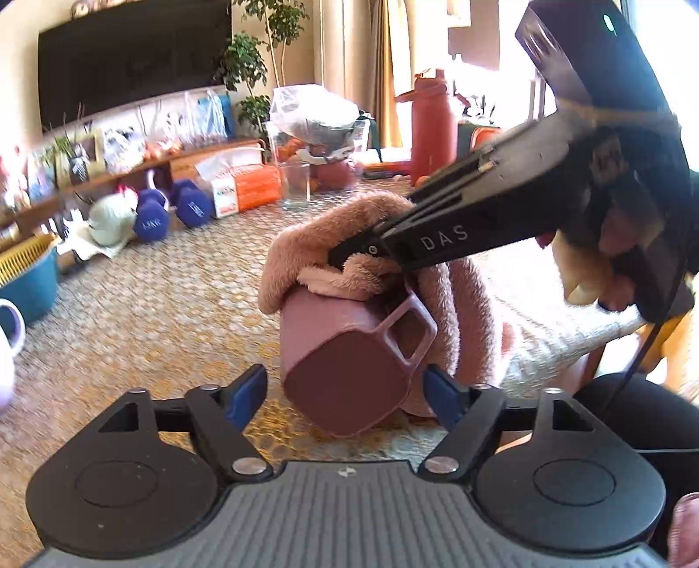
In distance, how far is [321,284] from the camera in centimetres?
17.2

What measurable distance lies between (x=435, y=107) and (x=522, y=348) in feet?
1.678

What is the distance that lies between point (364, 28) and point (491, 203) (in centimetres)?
190.7

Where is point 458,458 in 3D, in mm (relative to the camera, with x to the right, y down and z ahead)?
(24, 36, 61)

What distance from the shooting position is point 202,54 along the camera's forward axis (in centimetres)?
132.7

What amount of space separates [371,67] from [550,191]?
5.948ft

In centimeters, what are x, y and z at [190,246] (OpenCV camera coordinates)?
(-22.6, -6.6, 43.7)

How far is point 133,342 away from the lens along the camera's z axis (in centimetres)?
26.1

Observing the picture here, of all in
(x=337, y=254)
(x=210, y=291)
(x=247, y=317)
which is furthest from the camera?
(x=210, y=291)

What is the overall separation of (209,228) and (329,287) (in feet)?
1.305

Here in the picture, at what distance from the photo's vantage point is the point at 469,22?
1758 mm

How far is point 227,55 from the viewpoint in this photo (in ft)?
4.256

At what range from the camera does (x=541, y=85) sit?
2076 mm

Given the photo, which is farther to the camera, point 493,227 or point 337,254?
point 337,254

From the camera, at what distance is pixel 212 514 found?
4.2 cm

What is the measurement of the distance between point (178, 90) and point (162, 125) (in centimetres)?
22.0

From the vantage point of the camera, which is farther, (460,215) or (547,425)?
(460,215)

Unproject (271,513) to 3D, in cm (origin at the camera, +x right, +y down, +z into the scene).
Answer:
(-1.2, 3.7, 4.5)

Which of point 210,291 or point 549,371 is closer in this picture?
point 549,371

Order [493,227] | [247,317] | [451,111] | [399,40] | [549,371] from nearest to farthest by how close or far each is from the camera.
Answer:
[493,227], [549,371], [247,317], [451,111], [399,40]

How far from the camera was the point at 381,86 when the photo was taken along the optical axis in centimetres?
146.5

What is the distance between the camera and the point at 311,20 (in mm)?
1393
